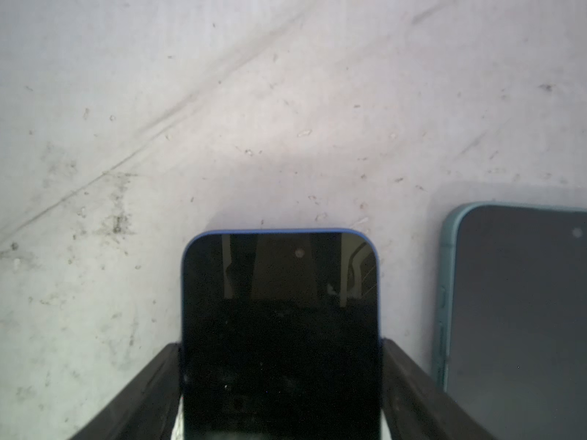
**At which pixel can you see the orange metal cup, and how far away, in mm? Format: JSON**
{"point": null, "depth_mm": null}

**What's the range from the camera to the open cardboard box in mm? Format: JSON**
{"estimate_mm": null}

